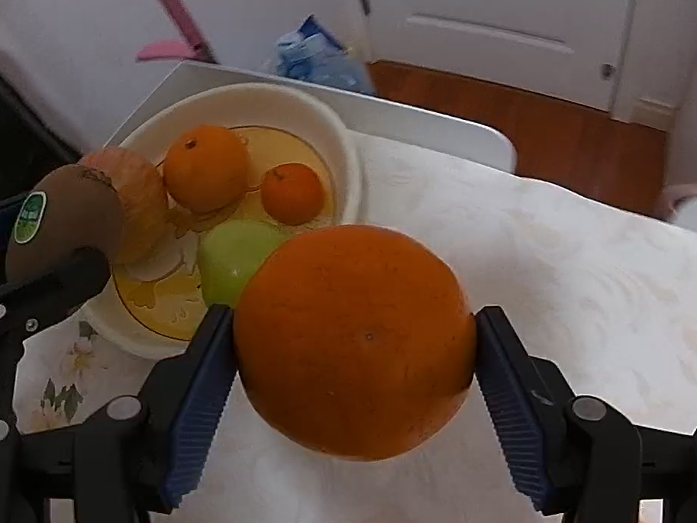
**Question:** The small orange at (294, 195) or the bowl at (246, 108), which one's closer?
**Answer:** the small orange

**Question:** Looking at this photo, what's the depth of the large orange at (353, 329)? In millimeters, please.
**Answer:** 97 mm

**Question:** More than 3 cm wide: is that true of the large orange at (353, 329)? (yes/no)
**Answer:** yes

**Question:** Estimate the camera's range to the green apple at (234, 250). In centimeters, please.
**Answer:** 21.8 cm

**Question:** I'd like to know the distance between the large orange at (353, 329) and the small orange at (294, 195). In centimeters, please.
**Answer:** 16.7 cm

